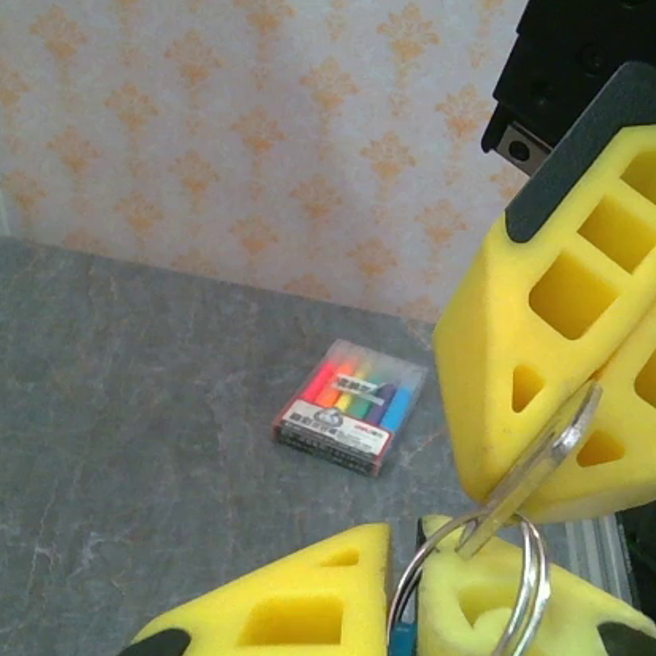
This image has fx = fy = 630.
[INFO] width across the multicoloured packet (cm): 9.3
[INFO] the pale key distance to camera (cm): 7.6
